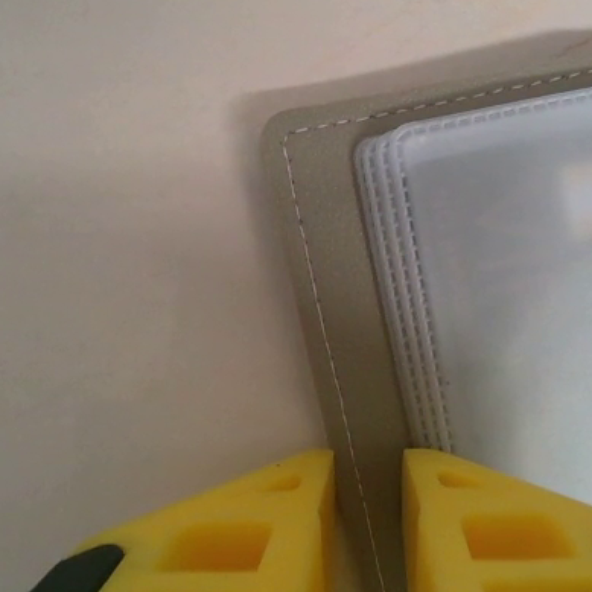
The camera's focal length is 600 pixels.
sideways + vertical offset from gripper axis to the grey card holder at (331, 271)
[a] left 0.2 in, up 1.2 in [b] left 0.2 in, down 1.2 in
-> [a]
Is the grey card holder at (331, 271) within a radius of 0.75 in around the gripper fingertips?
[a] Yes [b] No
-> [b]
